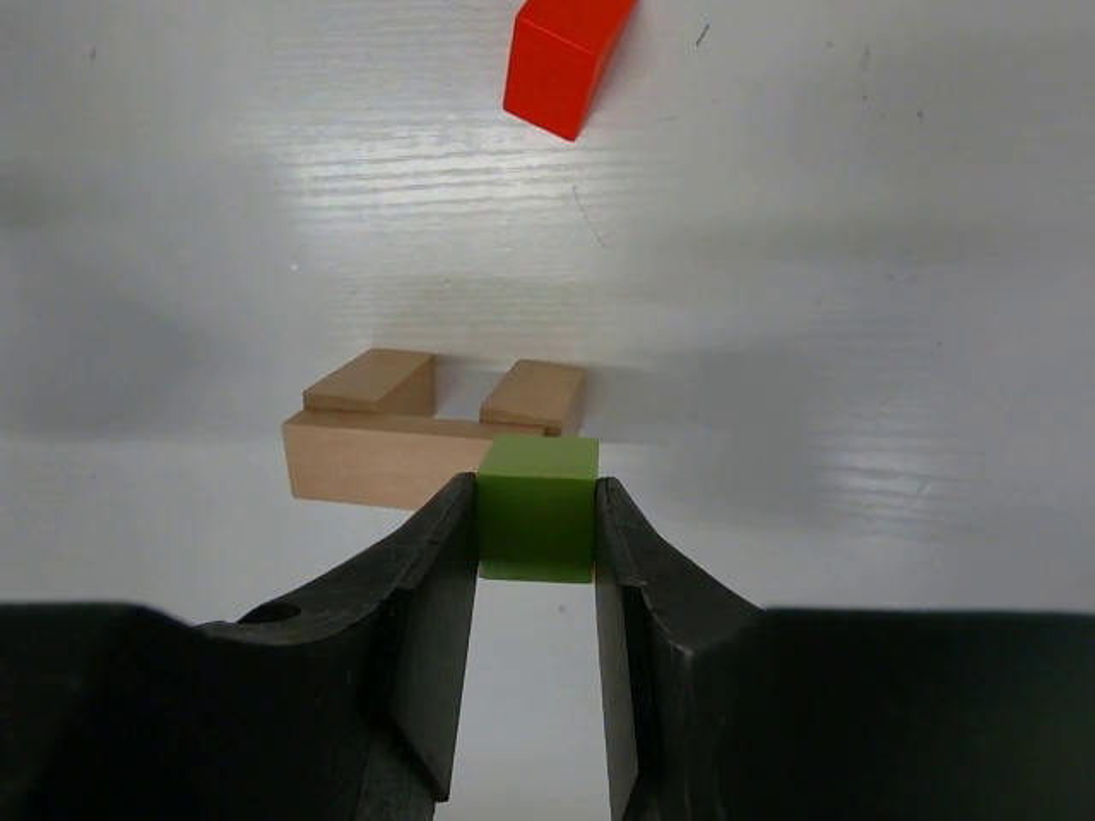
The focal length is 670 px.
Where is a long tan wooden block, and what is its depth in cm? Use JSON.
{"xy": [385, 380], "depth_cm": 21.4}
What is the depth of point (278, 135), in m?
0.225
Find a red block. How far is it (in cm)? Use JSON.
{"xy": [565, 38], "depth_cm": 17.9}
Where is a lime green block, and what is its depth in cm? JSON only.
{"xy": [538, 479], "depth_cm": 13.7}
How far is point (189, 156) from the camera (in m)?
0.233
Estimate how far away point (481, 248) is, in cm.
22.7
